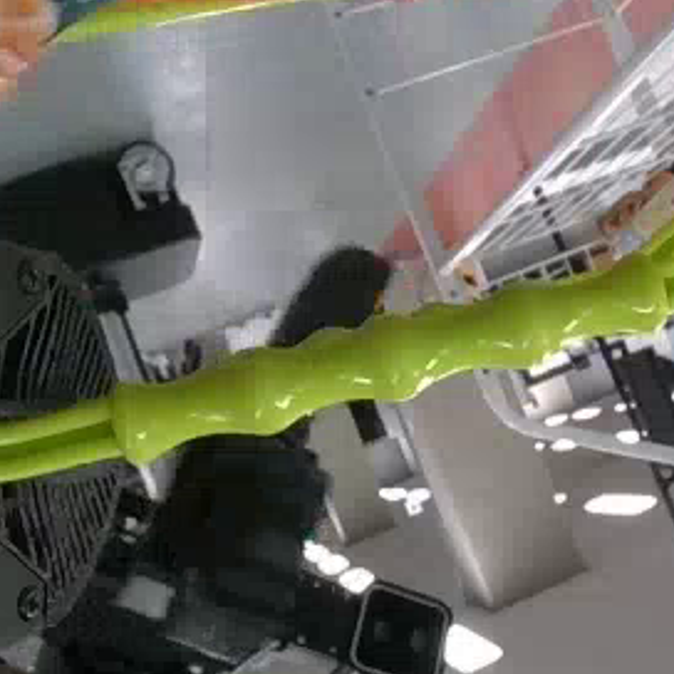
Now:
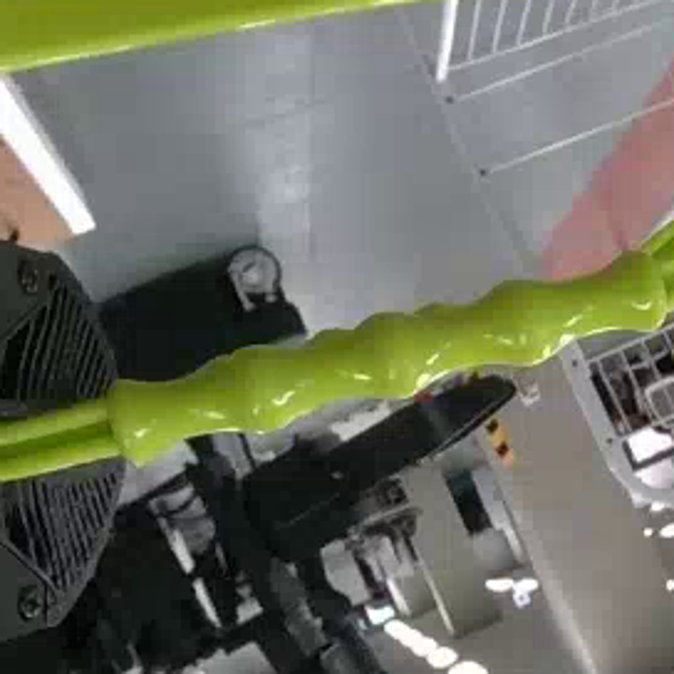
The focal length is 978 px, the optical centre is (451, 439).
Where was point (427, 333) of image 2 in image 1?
moved
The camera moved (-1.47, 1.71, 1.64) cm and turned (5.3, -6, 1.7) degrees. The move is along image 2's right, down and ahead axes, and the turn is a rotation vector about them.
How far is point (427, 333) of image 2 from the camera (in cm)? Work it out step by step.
Match in image 1: it moved, so can't triangulate
Depth ≈ 16.3 cm
